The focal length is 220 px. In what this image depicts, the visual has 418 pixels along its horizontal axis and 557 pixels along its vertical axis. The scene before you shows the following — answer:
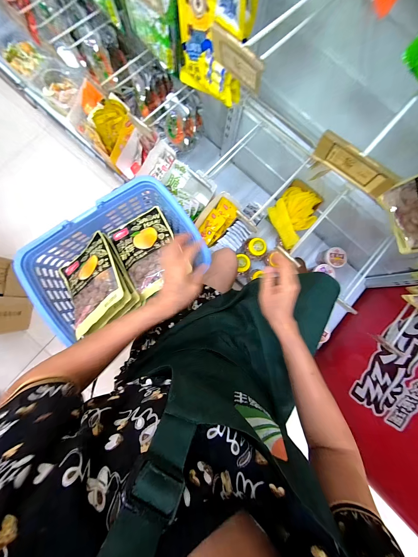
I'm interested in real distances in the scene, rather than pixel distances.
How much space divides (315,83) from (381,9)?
1.358 ft

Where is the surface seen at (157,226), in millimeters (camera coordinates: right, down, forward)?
(-144, -147, 619)

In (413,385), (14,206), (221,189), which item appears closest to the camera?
(413,385)

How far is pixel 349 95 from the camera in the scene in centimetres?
53.1

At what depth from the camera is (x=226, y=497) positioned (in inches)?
7.22

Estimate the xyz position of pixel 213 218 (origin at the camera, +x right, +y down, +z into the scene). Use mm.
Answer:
(18, -264, 965)

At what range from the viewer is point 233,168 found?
1.11m

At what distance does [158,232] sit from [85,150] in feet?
2.71

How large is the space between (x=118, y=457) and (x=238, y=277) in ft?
2.77

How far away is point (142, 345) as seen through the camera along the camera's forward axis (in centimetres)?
55.6

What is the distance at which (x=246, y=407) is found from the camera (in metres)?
0.28

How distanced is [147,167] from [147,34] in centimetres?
46.7

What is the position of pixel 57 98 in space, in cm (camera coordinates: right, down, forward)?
(-67.6, -80.7, 98.1)

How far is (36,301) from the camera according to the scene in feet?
1.62

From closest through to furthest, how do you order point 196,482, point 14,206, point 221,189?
point 196,482 < point 221,189 < point 14,206

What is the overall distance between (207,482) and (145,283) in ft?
1.44

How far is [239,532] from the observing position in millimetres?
166

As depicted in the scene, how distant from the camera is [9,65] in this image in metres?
1.00

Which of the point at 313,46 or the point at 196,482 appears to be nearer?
the point at 196,482

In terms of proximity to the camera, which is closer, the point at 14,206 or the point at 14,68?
the point at 14,68

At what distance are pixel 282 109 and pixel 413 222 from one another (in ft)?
1.56

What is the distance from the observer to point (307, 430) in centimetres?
39.0
